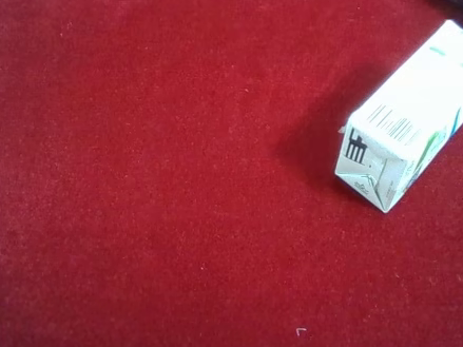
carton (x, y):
417,130
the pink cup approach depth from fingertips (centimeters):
No pink cup visible
